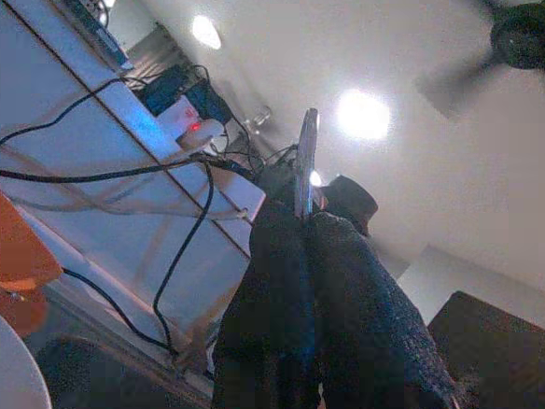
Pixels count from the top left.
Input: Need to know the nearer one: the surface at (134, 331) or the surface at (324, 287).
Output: The surface at (324, 287) is closer.
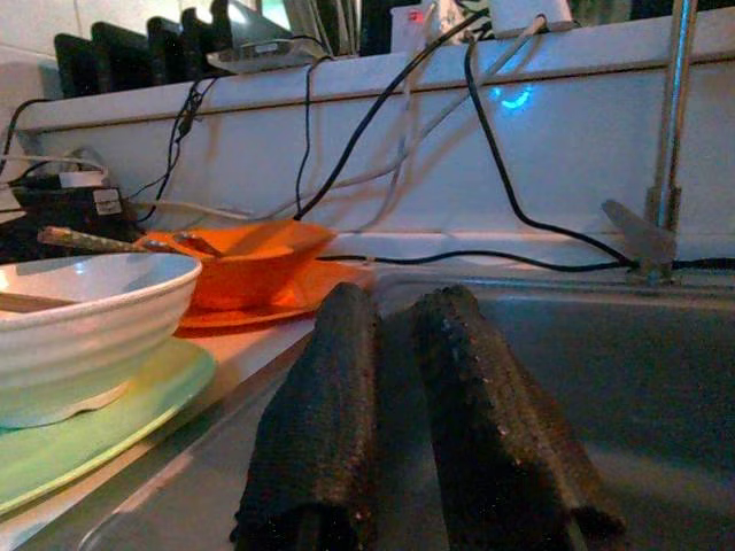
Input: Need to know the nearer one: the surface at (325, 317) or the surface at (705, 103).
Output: The surface at (325, 317) is closer.
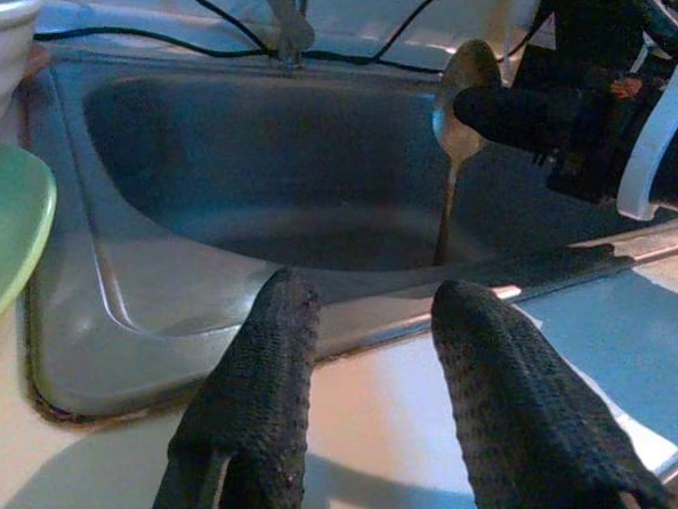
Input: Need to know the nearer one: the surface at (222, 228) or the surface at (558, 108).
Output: The surface at (558, 108) is closer.
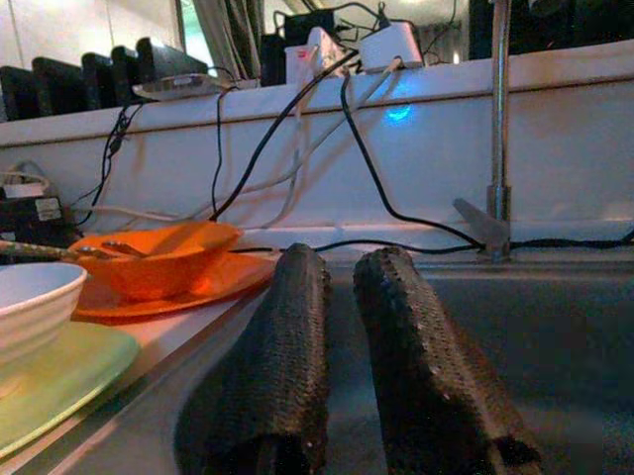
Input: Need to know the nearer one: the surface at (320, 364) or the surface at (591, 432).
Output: The surface at (320, 364) is closer.
